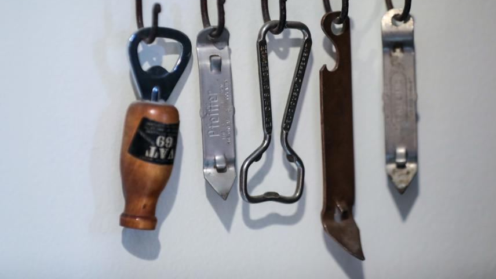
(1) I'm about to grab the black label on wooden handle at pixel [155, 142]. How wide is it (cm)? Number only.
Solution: 2.7
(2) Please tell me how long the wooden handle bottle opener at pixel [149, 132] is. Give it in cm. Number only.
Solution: 11.3
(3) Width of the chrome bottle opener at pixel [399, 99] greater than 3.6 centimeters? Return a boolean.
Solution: False
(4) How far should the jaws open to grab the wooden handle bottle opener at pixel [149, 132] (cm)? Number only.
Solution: 3.0
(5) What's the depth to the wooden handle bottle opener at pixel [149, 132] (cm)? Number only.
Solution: 51.9
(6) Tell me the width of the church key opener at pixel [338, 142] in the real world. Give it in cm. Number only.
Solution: 1.7
